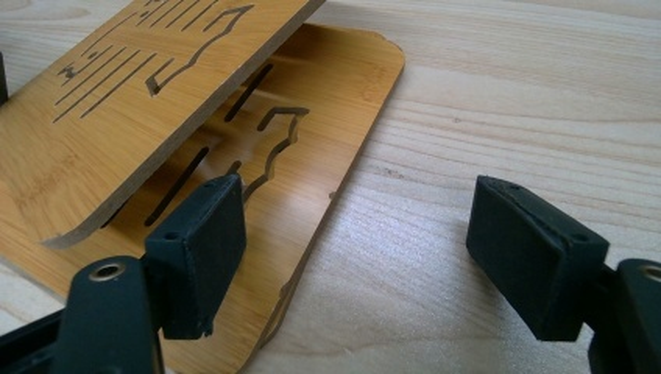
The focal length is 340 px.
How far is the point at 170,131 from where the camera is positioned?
8.8 cm

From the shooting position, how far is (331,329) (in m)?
0.098

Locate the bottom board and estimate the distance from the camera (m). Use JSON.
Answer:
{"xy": [328, 148], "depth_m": 0.120}

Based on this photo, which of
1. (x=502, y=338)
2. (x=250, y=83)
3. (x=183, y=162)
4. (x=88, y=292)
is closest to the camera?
(x=88, y=292)

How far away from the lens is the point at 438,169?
0.393 ft

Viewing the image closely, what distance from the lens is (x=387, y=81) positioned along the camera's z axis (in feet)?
0.440

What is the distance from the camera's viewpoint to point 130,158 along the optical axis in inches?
3.41

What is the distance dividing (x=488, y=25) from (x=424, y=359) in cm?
14.4

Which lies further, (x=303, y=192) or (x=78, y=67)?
(x=78, y=67)

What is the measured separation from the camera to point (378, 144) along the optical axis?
128 mm

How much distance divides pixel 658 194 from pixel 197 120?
143mm

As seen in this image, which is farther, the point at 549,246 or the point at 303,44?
the point at 303,44

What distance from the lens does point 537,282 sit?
2.67 inches

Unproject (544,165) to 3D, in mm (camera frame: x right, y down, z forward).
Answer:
(75, -8, 116)

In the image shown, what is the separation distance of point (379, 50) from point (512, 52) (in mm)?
57

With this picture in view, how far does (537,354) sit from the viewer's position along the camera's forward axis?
0.089 m

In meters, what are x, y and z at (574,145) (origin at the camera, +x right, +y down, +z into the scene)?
(0.087, -0.015, 0.119)

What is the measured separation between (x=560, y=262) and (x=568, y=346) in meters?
0.039
